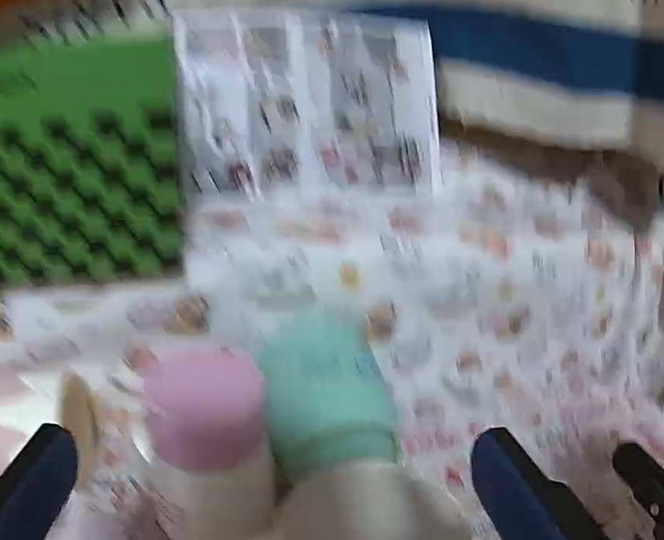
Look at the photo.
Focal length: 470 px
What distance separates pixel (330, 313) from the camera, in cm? 32.3
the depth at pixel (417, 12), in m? 0.390
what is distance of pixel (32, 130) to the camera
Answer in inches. 7.7
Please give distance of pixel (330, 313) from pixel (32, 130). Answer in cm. 22.0
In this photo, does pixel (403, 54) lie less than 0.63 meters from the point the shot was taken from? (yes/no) Yes.
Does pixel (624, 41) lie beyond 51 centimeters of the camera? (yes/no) No.
